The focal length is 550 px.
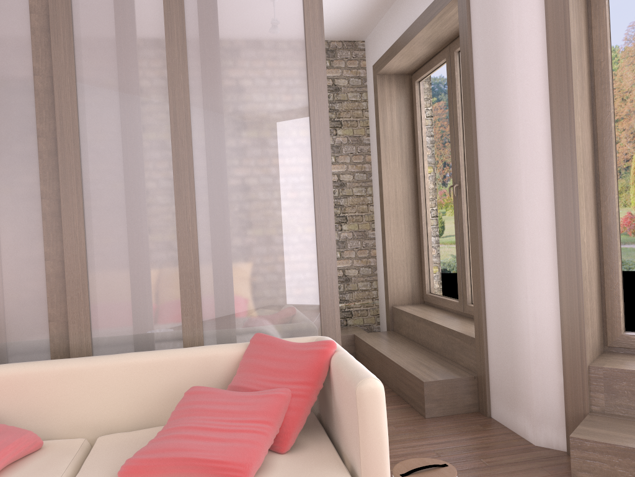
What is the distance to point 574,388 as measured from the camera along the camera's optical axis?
289 cm

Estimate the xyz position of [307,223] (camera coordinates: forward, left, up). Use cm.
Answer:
(284, 5, 8)

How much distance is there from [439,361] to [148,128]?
8.69ft

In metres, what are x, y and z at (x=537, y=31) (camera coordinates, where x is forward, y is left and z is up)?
(2.96, -1.18, 1.11)

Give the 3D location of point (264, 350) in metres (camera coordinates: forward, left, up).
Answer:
(2.41, 0.23, -0.49)

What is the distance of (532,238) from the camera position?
302cm

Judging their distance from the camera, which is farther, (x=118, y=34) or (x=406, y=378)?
(x=406, y=378)

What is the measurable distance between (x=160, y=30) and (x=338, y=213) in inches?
129

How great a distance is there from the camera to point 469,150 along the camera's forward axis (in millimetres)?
3585

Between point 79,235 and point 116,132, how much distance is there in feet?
1.76

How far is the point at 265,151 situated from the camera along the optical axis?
2801 mm

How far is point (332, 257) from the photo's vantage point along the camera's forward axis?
2.85 metres

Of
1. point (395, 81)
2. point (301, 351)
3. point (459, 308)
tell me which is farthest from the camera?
point (395, 81)

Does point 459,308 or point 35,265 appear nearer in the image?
point 35,265

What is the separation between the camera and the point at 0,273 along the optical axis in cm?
266

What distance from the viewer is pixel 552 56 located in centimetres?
289

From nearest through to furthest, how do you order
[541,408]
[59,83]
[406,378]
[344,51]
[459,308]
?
1. [59,83]
2. [541,408]
3. [406,378]
4. [459,308]
5. [344,51]

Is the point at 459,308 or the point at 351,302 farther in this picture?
the point at 351,302

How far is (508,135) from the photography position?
3.16 m

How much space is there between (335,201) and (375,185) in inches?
17.8

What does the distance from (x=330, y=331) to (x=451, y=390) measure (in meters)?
1.24

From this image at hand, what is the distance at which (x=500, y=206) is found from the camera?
3.29 metres

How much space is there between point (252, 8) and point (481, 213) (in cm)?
186
